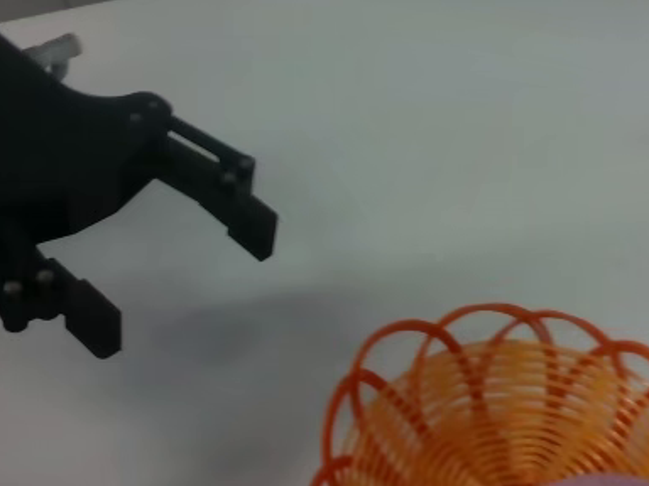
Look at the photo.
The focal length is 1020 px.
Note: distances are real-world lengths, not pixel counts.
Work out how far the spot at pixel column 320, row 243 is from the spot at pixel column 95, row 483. Roughly 14.8 cm
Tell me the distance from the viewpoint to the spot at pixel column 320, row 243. Roughly 46.9 cm
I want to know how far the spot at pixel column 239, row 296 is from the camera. Roughly 44.8 cm
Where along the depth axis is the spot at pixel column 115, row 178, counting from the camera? Roughly 33.9 cm
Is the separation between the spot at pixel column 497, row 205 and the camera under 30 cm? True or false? False
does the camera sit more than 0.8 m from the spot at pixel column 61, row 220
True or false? False
